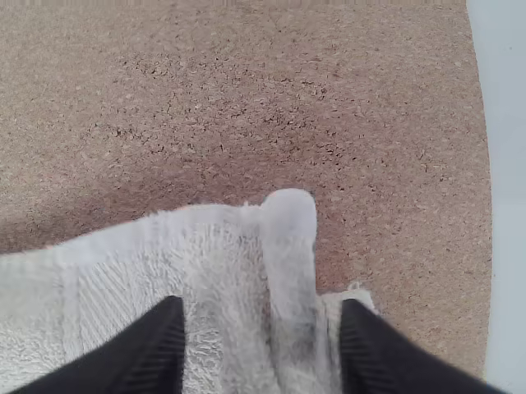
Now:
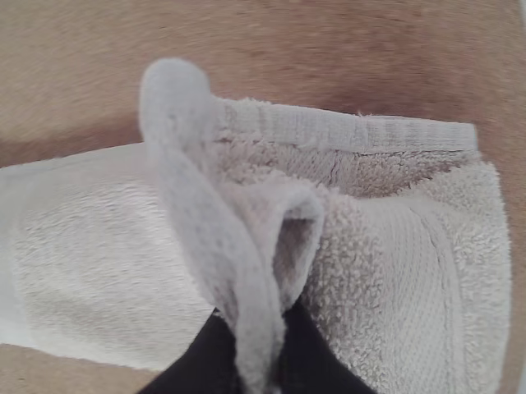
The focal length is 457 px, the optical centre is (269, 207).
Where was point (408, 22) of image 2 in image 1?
[315, 85]
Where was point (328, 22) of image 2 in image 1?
[211, 91]
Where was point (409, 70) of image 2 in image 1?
[313, 148]
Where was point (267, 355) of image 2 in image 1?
moved
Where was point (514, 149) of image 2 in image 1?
[456, 242]
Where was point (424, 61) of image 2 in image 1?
[334, 136]
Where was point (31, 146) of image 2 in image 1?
out of view
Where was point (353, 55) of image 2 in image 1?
[240, 132]
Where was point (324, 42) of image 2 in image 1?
[203, 116]
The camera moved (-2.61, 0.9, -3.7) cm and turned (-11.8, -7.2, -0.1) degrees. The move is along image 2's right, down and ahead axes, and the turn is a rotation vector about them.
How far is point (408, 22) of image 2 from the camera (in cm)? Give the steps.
Same point in image 1: (315, 85)
Lens distortion: too large to triangulate
Depth ≈ 17.0 cm
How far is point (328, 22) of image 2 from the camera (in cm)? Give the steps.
Same point in image 1: (211, 91)
Lens distortion: too large to triangulate
Depth ≈ 17.4 cm
